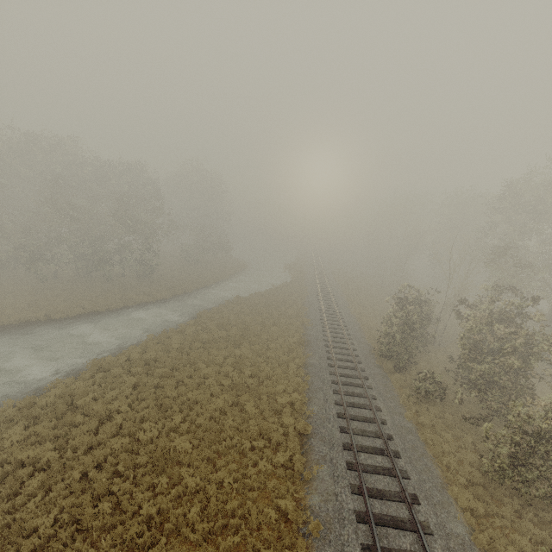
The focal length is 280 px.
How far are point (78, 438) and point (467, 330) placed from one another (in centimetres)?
1924

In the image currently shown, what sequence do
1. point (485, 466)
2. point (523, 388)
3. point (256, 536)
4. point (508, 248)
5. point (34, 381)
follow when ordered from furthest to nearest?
point (508, 248) → point (34, 381) → point (523, 388) → point (485, 466) → point (256, 536)

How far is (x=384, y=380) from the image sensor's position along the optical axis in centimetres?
1828

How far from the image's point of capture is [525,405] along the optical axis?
1280 cm

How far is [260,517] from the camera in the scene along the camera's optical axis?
9398 millimetres

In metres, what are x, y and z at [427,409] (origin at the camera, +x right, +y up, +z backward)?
(8.98, -7.91, -16.38)

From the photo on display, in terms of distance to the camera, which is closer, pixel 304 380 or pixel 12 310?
pixel 304 380

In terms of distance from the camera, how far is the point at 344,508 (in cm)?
972

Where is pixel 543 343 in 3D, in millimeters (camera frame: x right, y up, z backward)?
(12227, -3091, -12602)

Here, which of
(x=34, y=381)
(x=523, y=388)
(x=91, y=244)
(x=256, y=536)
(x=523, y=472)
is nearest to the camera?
(x=256, y=536)

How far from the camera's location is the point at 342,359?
65.8 ft

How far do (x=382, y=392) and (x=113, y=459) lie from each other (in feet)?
46.9

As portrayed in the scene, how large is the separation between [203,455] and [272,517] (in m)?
3.59

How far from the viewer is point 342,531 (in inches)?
356

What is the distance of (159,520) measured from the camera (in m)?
9.16

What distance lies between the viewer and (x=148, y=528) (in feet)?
29.9

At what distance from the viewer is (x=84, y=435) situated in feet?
37.9

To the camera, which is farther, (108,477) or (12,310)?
(12,310)

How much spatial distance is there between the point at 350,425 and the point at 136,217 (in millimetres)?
32483

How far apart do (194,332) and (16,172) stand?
23.5 metres

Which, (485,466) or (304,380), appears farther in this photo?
(304,380)

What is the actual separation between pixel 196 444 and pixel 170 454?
1153 millimetres
